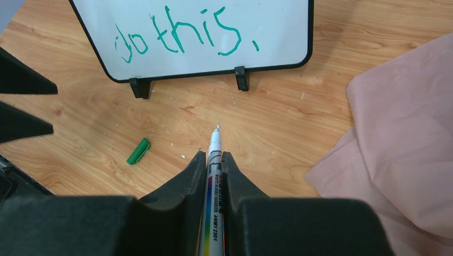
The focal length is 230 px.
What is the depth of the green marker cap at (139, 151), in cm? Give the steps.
True size ~ 4.2 cm
Opposite edges: (130, 164), (148, 140)
Size in pixels = sqrt((148 - 130)**2 + (164 - 140)**2) = 30 px
Distance from the camera = focal length * true size / size in pixels = 230 * 4.2 / 30 = 32.2 cm
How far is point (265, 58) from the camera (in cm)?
28.4
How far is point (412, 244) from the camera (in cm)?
18.4
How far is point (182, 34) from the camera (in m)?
0.288
